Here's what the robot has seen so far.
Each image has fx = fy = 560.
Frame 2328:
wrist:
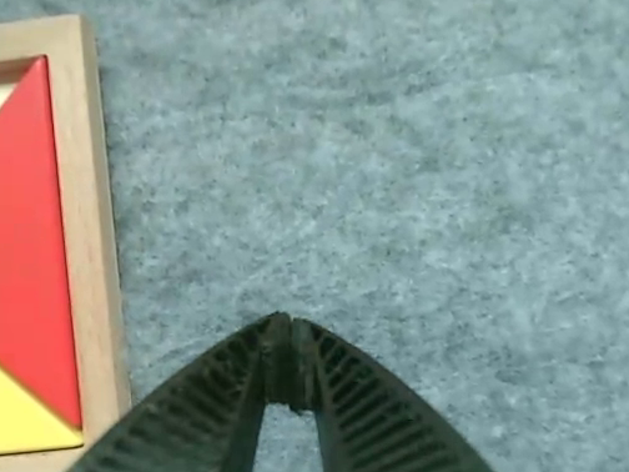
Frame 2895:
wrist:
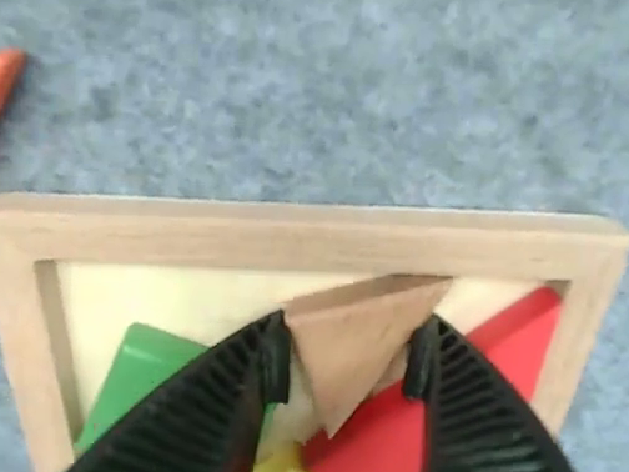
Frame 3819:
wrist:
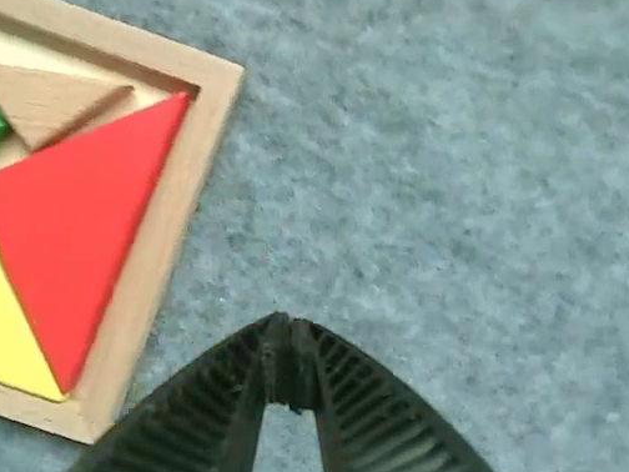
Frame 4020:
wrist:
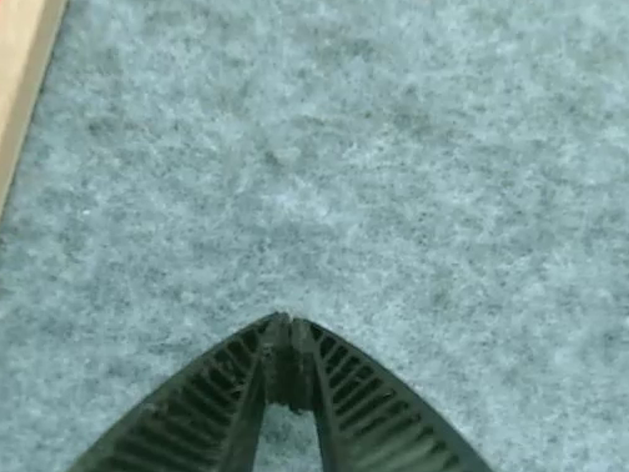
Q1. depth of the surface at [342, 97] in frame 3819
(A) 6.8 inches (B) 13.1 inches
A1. A

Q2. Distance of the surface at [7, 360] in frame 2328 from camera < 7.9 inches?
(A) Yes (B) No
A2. A

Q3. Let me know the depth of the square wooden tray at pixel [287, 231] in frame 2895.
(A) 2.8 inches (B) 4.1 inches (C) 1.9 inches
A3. B

